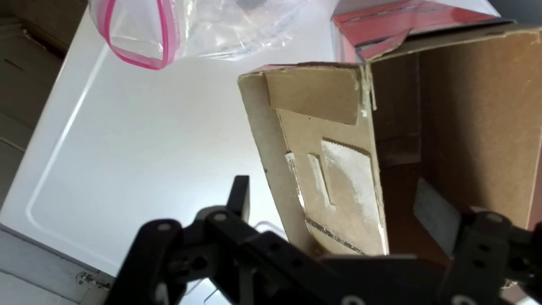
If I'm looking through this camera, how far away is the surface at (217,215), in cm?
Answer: roughly 11.5 centimetres
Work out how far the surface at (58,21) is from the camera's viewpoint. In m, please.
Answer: roughly 1.156 metres
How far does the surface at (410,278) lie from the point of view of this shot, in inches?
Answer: roughly 3.4 inches
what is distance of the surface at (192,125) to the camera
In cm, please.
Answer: roughly 44.3 centimetres
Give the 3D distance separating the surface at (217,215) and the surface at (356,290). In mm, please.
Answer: roughly 59 millimetres
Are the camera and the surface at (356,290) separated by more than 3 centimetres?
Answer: yes
